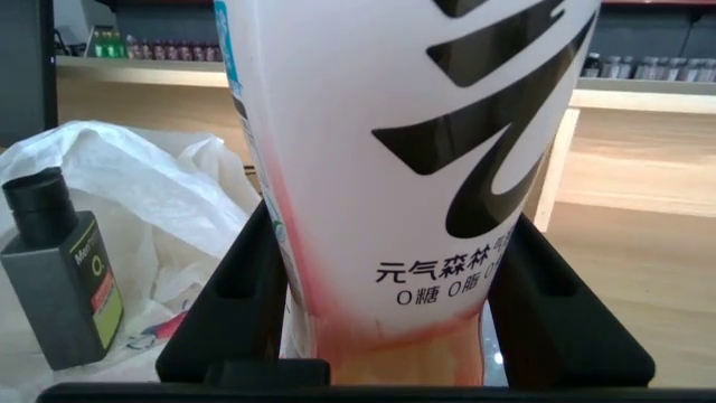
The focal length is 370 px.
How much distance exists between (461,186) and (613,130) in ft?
1.790

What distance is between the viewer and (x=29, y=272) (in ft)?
0.735

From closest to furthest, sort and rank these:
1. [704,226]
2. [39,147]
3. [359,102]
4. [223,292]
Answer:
[359,102]
[223,292]
[39,147]
[704,226]

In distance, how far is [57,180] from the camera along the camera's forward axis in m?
0.232

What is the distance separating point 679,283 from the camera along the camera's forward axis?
16.42 inches

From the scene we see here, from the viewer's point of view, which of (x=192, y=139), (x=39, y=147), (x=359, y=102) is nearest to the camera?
(x=359, y=102)

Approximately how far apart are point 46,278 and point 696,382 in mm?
517

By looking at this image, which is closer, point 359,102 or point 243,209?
point 359,102

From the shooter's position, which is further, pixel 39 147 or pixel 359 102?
pixel 39 147

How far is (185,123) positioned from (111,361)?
1.370 ft

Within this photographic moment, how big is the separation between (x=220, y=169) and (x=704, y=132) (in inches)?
23.51

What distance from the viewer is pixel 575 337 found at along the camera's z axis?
71 mm

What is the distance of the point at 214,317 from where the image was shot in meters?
0.074

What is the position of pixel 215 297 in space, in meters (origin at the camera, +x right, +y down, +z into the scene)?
(-0.031, 0.021, 0.080)

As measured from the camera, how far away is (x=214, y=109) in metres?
0.588

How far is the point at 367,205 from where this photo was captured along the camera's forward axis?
66mm

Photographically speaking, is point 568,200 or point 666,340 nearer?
point 666,340

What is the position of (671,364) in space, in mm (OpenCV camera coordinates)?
(288, 148, 332)

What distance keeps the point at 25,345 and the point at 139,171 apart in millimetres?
199

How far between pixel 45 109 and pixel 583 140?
69.2 cm

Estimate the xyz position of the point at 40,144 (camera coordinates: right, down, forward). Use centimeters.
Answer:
(-24.4, -4.5, 27.8)

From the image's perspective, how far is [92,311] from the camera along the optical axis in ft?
0.839

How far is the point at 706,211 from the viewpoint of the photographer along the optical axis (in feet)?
1.736
